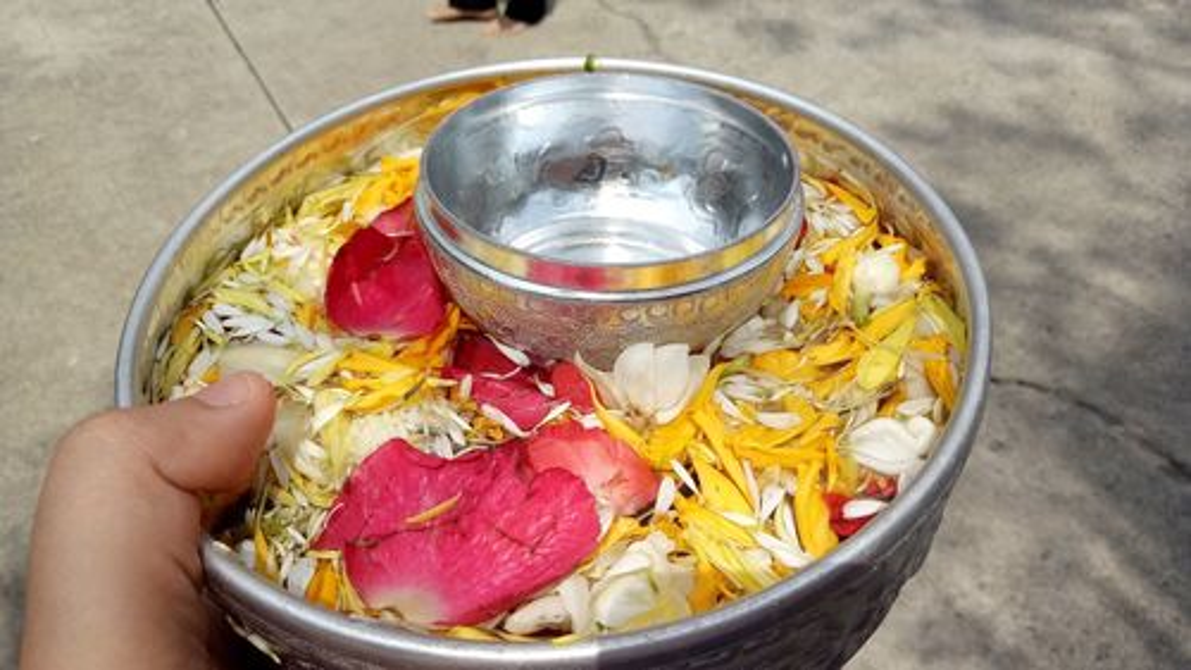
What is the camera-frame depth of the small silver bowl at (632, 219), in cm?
37.5
